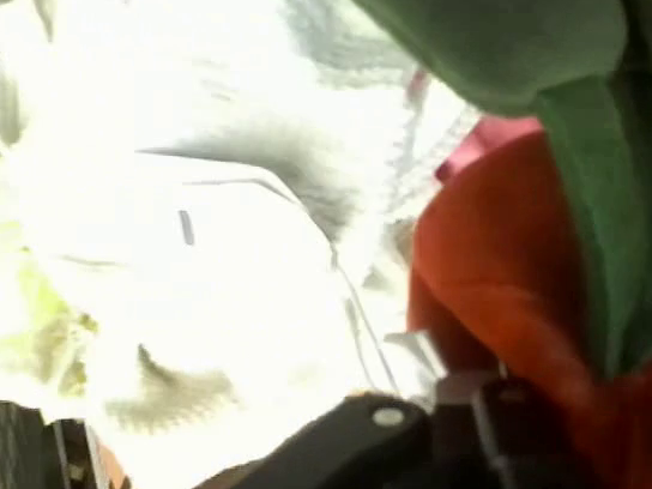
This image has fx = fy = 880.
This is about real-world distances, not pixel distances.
Operator: What's the distance between point x=180, y=197 and point x=151, y=428? Use a full sentence.
Robot: The direct distance between point x=180, y=197 and point x=151, y=428 works out to 0.103 m.
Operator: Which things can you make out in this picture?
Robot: There is a soft red-orange item with green parts, a bit of pink, overexposed white material, and black gripper parts.
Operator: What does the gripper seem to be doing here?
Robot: It seems to be handling or reaching around a soft red-orange and green item near some bright white things.
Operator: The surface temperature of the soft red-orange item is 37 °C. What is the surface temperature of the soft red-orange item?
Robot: Its surface temperature is 37 °C.
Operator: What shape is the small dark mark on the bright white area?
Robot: A short, narrow bar
